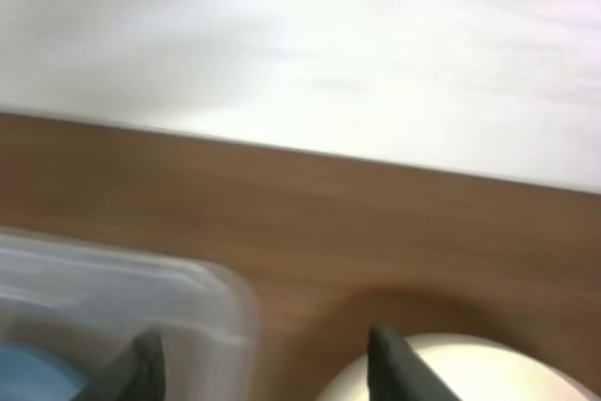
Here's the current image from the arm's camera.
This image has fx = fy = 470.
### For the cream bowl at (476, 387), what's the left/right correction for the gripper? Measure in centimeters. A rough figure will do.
15 centimeters to the right

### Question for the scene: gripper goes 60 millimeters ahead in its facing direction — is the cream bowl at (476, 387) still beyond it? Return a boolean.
true

